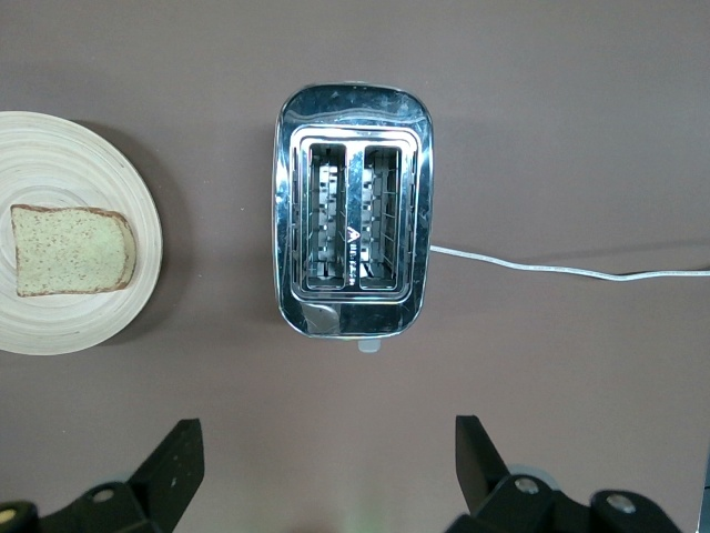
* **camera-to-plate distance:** 53.5 cm
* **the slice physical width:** 14.9 cm
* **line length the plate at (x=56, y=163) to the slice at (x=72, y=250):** 11.0 cm
